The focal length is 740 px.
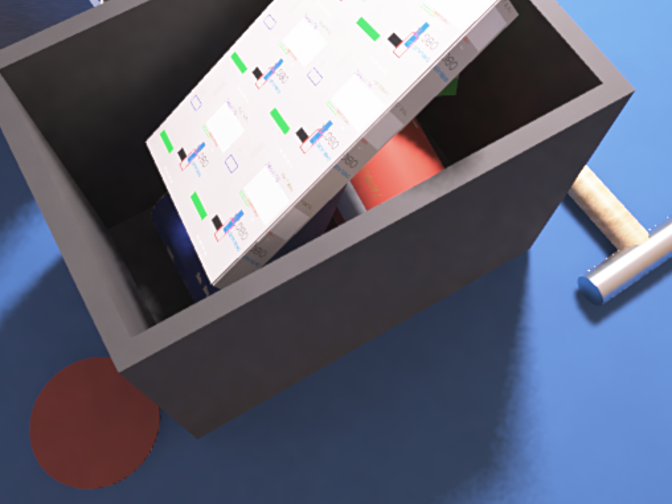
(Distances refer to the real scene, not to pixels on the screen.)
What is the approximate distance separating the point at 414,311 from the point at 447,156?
0.467ft

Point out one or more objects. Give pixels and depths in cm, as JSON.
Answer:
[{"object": "coaster", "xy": [91, 425], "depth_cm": 53.8}, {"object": "book", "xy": [319, 91], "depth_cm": 38.8}]

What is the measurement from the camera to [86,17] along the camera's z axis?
411 mm

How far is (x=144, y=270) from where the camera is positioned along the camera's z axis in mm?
585

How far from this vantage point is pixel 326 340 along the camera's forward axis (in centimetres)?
49.4

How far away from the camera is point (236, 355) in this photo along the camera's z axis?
411 mm

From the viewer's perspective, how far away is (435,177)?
374 mm

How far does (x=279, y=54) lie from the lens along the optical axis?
1.377 feet

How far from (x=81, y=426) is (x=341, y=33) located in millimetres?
343

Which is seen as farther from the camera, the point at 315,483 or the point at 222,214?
the point at 315,483

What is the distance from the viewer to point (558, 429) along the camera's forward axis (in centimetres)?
54.5

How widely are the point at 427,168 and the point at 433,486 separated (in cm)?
22.6

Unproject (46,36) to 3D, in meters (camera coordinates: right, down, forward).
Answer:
(-0.162, -0.121, 0.406)

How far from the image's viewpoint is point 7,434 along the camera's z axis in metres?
0.54

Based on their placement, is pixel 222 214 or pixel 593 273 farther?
pixel 593 273

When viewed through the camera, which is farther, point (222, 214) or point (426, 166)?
point (426, 166)

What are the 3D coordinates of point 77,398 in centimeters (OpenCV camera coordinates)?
(-19.4, 11.0, 54.5)

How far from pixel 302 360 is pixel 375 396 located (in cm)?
7.8
